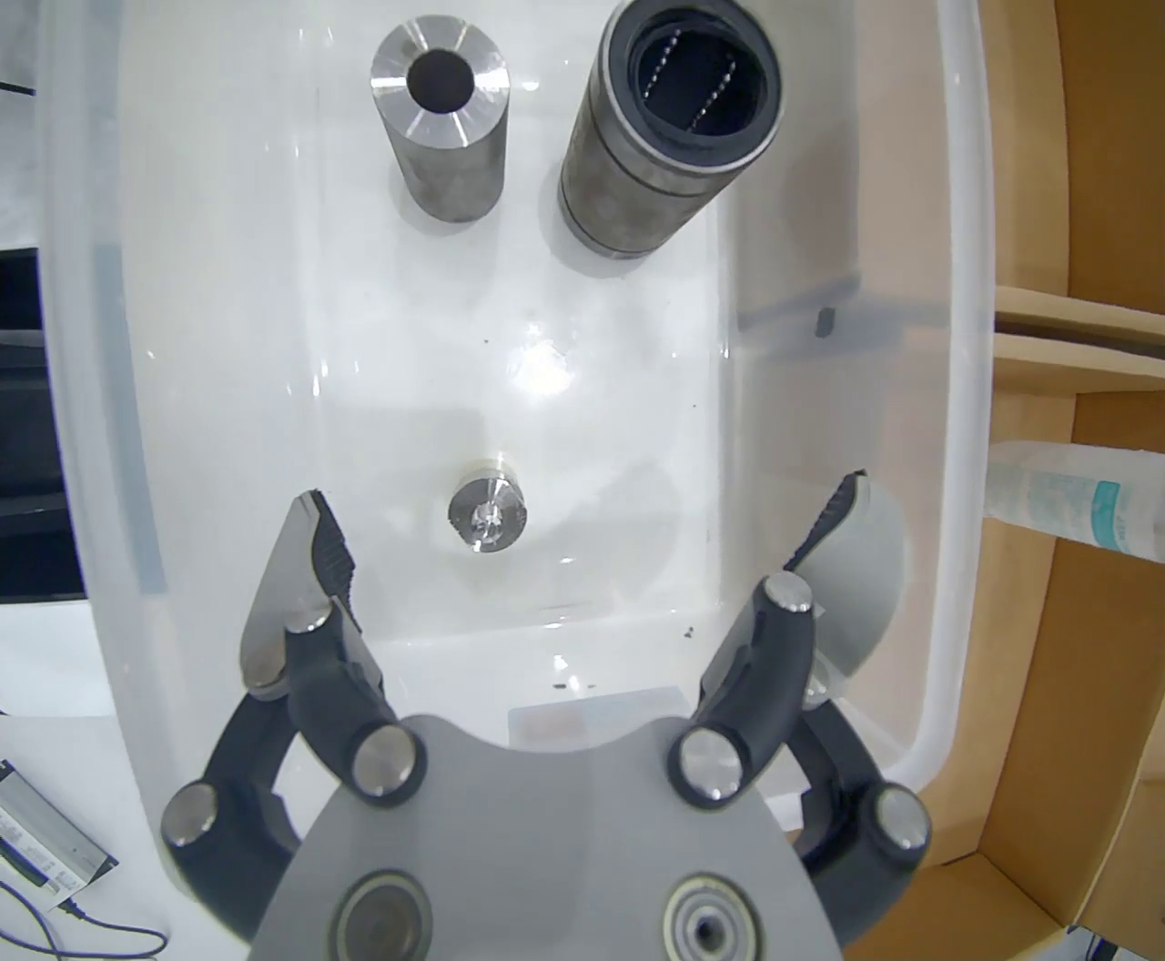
In the actual world, the small metal stud at [490, 514] is how far from the bore at [440, 82] in cm?
about 12.7 cm
Give your best guess for how wide the small metal stud is. Use cm.
about 2.4 cm
From this vantage point, how far off is the small metal stud in cm?
about 13.5 cm
